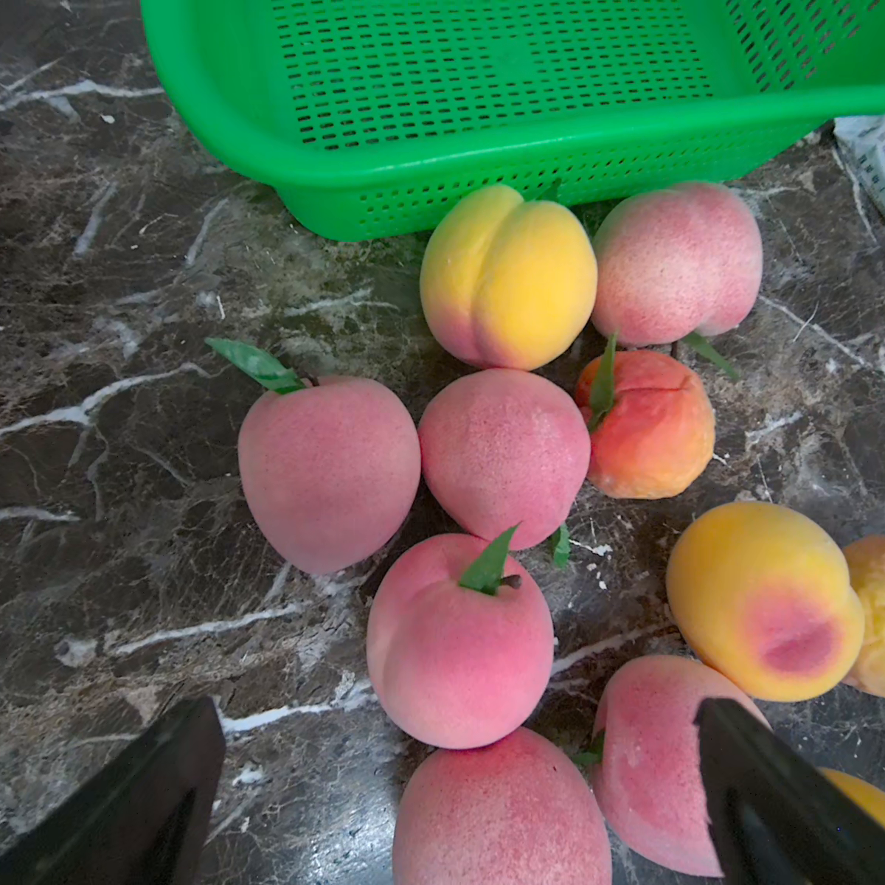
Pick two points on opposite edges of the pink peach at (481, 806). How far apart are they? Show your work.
Physical size ≈ 7.5 cm
Edges: (399, 806), (596, 806)
Size in pixels = 596 - 399 = 197 px
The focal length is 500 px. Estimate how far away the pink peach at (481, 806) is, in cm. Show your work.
Depth = focal length * physical size / size in pixels = 500 * 7.5 / 197 = 19.0 cm
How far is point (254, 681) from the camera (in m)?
0.231
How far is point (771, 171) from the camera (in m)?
0.339
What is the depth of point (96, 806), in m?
0.068
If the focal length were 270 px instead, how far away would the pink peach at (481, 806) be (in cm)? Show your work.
Depth = focal length * physical size / size in pixels = 270 * 7.5 / 197 = 10.3 cm
